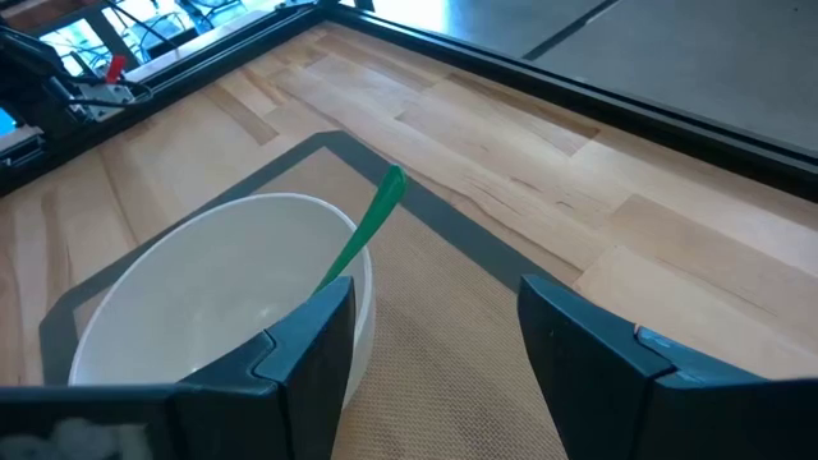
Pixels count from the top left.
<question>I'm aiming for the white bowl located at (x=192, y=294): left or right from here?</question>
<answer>left</answer>
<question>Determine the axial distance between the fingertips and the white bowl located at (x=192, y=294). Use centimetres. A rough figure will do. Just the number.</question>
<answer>12</answer>
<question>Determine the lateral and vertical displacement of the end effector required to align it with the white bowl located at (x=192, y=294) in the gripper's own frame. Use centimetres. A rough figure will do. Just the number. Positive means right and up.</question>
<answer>-14, -7</answer>
